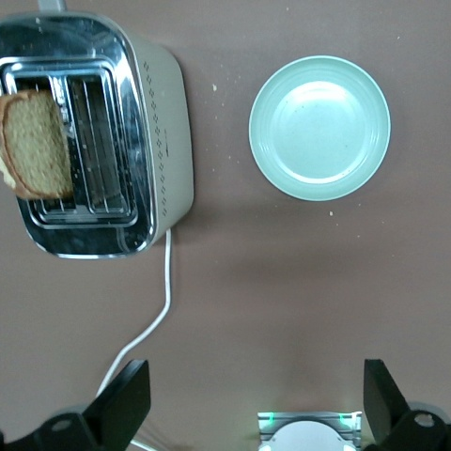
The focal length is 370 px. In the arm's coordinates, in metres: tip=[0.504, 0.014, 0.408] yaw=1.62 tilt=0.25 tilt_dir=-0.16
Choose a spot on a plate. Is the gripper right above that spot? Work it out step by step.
Plate: at (320, 119)
Spot straight below the gripper: (287, 184)
Error right in the picture ≈ 0.049 m
Error up in the picture ≈ 0.091 m
Picture right, in the arm's axes = (cos(yaw), sin(yaw)) = (cos(1.62), sin(1.62)) = (-0.049, 0.999)
Picture up, in the arm's axes = (-sin(yaw), cos(yaw)) = (-0.999, -0.049)
Move = error right × picture right + error up × picture up = 0.049 × (-0.049, 0.999) + 0.091 × (-0.999, -0.049) = (-0.093, 0.044) m
New position = tip + move = (0.504, 0.014) + (-0.093, 0.044) = (0.411, 0.058) m
Length of the move = √((-0.093)² + 0.044²) = 0.103 m
Lined up (within 0.02 m)? 0.103 ≥ 0.02, so no
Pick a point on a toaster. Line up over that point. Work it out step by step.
Toaster: at (116, 85)
Spot straight below the gripper: (287, 184)
Error right in the picture ≈ -0.160 m
Error up in the picture ≈ 0.135 m
Picture right, in the arm's axes = (cos(yaw), sin(yaw)) = (cos(1.62), sin(1.62)) = (-0.049, 0.999)
Picture up, in the arm's axes = (-sin(yaw), cos(yaw)) = (-0.999, -0.049)
Move = error right × picture right + error up × picture up = -0.160 × (-0.049, 0.999) + 0.135 × (-0.999, -0.049) = (-0.127, -0.166) m
New position = tip + move = (0.504, 0.014) + (-0.127, -0.166) = (0.377, -0.152) m
Length of the move = √((-0.127)² + (-0.166)²) = 0.209 m
Lined up to begin with (within 0.02 m)? 0.209 ≥ 0.02, so no
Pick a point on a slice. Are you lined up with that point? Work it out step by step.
Slice: at (24, 124)
Spot straight below the gripper: (287, 184)
Error right in the picture ≈ -0.242 m
Error up in the picture ≈ 0.101 m
Picture right, in the arm's axes = (cos(yaw), sin(yaw)) = (cos(1.62), sin(1.62)) = (-0.049, 0.999)
Picture up, in the arm's axes = (-sin(yaw), cos(yaw)) = (-0.999, -0.049)
Move = error right × picture right + error up × picture up = -0.242 × (-0.049, 0.999) + 0.101 × (-0.999, -0.049) = (-0.089, -0.247) m
New position = tip + move = (0.504, 0.014) + (-0.089, -0.247) = (0.415, -0.233) m
Length of the move = √((-0.089)² + (-0.247)²) = 0.263 m
Lined up (within 0.02 m)? 0.263 ≥ 0.02, so no
